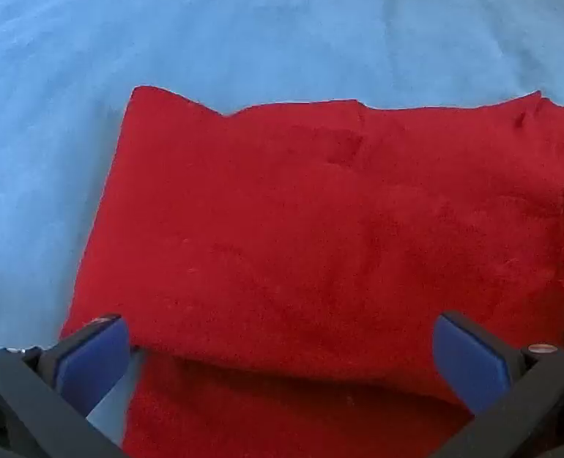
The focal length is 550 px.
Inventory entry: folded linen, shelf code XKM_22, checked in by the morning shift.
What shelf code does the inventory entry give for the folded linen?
The shelf code given is XKM_22.
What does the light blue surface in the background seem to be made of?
It seems to be made of fabric.
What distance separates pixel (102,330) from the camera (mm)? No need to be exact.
125
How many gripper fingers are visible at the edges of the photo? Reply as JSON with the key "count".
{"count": 2}
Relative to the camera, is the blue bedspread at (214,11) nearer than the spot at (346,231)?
No.
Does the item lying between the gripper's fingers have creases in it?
Yes, it has creases.
